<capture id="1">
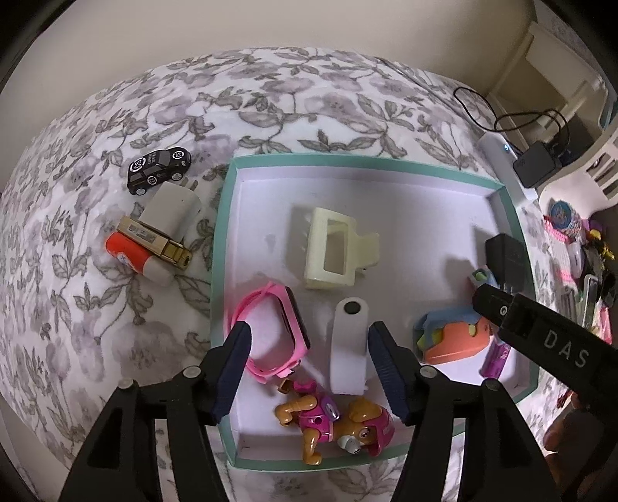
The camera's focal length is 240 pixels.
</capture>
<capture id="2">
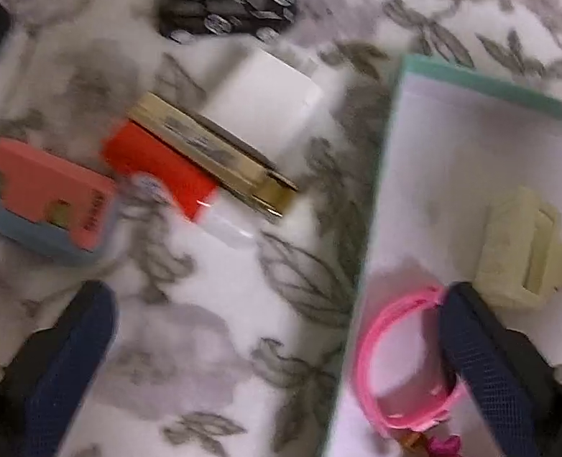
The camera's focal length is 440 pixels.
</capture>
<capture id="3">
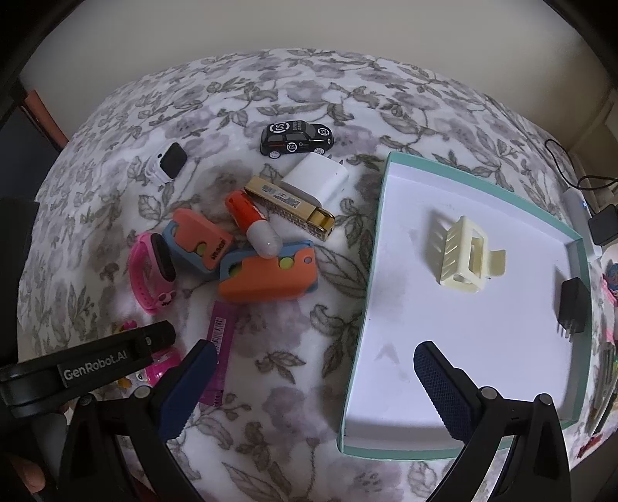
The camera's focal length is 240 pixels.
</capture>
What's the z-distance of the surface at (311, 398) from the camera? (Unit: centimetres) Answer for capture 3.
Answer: 15.2 centimeters
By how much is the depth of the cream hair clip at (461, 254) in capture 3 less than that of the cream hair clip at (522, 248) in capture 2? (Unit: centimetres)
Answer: 2.6 centimeters
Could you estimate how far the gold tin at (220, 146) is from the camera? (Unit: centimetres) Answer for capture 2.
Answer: 18.0 centimeters
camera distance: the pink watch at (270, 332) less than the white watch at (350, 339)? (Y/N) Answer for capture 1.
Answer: N
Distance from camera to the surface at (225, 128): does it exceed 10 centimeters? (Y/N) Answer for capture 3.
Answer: Y
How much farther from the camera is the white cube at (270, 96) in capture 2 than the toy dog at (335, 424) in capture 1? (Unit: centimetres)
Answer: 5.4 centimeters
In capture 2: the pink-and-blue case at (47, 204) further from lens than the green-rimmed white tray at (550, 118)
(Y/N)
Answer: N
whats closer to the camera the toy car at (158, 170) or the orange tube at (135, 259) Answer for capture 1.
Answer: the orange tube
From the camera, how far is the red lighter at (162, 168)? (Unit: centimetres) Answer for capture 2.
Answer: 17.5 centimeters
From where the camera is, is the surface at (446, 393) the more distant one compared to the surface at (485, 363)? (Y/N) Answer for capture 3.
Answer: N
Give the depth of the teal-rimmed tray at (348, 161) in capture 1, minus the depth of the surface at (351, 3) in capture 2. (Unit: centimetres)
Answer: -3.7 centimeters
